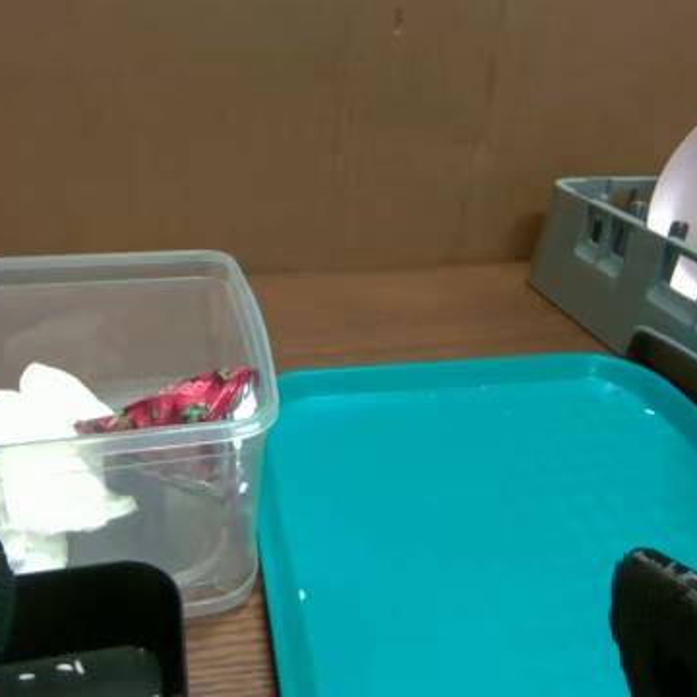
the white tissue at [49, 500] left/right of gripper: left
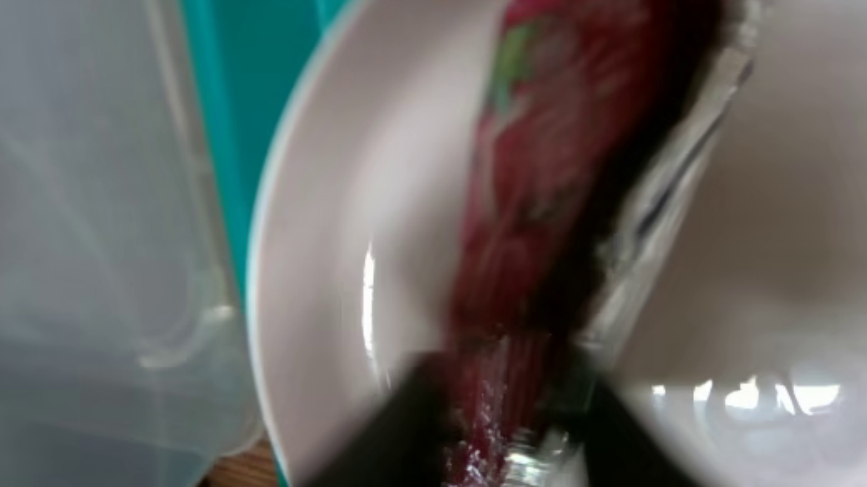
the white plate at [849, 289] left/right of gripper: right
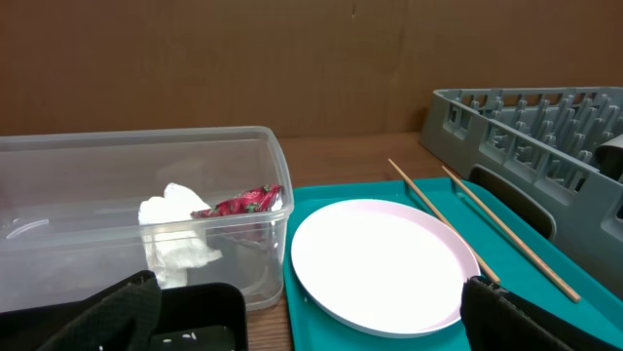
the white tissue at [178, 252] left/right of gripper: left
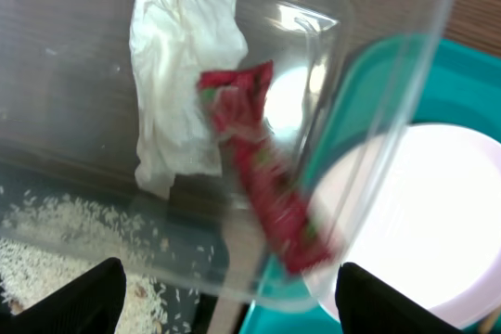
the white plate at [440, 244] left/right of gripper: right
